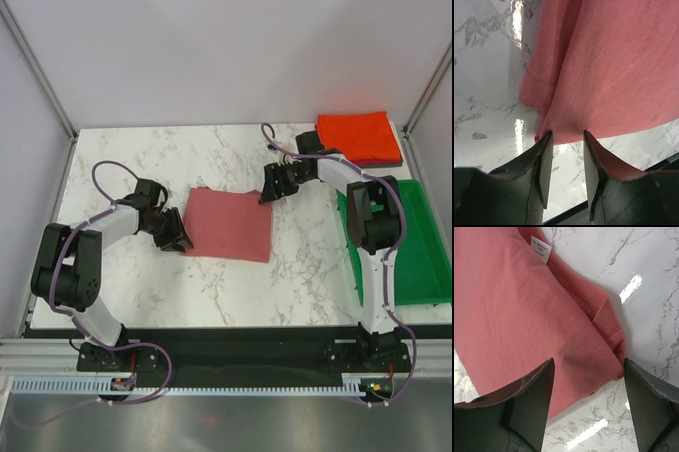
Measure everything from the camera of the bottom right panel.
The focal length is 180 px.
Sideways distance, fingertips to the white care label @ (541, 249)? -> 1.8 inches to the left
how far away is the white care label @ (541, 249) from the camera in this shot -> Around 6.9 inches
